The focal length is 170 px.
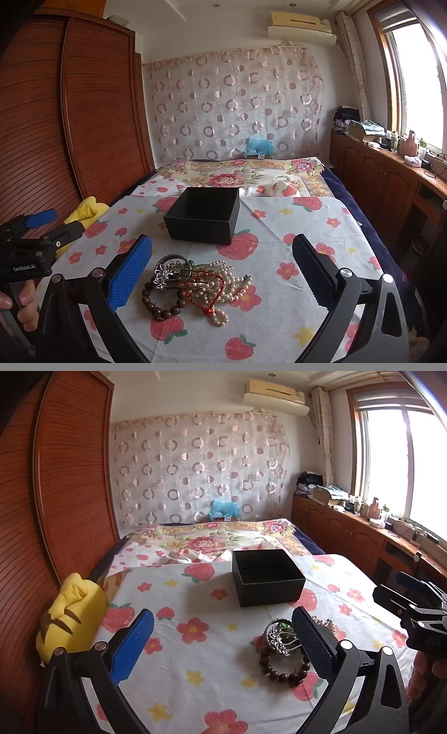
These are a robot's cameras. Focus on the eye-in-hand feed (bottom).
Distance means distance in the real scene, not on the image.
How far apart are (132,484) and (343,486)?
264.6 cm

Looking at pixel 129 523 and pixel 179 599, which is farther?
pixel 129 523

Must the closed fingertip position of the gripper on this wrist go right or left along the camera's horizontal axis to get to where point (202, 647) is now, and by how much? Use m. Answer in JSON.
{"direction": "left", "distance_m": 0.032}

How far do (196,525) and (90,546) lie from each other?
0.933 m

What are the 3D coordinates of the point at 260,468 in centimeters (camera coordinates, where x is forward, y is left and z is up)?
(193.2, -47.7, 117.4)

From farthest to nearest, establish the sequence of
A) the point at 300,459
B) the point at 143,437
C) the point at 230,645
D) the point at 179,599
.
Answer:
the point at 300,459
the point at 143,437
the point at 179,599
the point at 230,645

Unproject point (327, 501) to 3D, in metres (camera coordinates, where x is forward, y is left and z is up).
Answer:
(1.526, -1.114, 0.642)

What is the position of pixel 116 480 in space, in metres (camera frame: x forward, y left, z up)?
(1.717, 1.373, 1.036)

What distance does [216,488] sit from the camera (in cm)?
203.4

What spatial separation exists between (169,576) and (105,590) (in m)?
0.386

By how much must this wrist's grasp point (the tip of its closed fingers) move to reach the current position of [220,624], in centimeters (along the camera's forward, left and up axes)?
(15.6, 0.4, -7.6)

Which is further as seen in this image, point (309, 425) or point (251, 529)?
point (309, 425)

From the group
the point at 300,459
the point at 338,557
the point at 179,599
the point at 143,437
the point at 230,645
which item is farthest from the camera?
the point at 300,459

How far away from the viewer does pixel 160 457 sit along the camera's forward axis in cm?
170.6

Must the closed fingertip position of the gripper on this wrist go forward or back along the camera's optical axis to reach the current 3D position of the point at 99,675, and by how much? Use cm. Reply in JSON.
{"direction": "back", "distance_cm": 8.8}

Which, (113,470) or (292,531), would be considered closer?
(292,531)

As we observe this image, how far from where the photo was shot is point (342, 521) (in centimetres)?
134.0

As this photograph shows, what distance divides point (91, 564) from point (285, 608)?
1.058 metres

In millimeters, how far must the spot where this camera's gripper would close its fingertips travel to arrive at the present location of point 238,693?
149

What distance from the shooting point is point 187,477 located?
189.4 cm

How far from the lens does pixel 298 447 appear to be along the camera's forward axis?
5.990 feet

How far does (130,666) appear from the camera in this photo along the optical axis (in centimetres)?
6.7

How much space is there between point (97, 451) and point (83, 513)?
0.474 meters

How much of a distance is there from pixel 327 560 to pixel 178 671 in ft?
1.627

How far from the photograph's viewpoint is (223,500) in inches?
83.74

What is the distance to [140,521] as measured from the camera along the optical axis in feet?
6.743

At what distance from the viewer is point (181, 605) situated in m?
0.324
